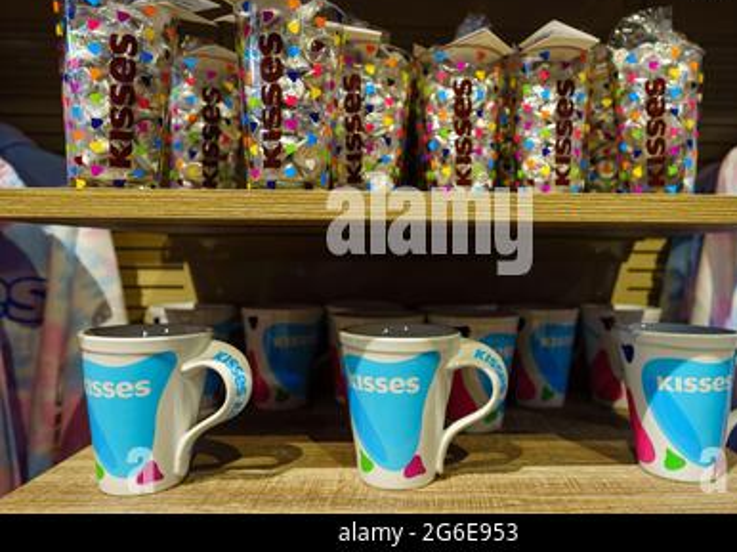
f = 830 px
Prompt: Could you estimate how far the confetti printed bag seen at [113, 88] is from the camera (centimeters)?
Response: About 61.6 cm.

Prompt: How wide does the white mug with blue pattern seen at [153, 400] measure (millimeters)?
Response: About 138 mm.

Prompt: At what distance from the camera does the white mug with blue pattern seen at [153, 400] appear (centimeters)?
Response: About 60.9 cm.

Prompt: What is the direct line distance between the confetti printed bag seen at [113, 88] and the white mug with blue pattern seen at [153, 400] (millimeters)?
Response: About 231 mm.

